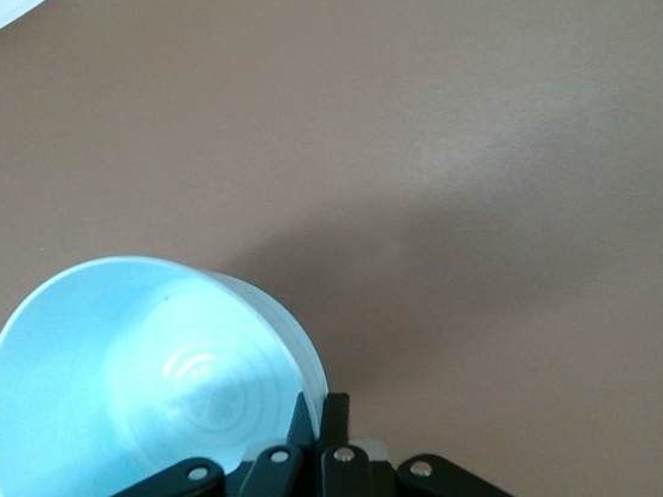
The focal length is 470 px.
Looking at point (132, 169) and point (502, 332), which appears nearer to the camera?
point (502, 332)

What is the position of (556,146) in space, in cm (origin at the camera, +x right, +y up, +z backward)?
(15.3, 7.0, -30.8)

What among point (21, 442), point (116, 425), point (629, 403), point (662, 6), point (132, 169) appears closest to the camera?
point (21, 442)

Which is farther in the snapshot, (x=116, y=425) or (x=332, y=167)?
(x=332, y=167)

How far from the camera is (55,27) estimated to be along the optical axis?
14.50 inches

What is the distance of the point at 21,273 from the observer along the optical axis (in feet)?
1.305

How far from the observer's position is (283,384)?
190 millimetres

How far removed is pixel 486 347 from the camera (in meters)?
0.331

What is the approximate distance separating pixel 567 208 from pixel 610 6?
0.133 meters

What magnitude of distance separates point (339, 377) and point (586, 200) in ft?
0.714

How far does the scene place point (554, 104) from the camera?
12.00 inches

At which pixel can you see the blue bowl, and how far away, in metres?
(134, 380), 0.190 metres

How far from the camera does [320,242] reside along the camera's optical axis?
0.347m

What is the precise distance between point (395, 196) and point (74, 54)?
27.3cm

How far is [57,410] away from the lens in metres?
0.176

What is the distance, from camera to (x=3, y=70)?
15.03 inches

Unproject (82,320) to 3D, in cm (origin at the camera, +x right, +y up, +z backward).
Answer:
(-8.8, -2.5, -16.8)

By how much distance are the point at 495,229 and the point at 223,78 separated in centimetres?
22.6
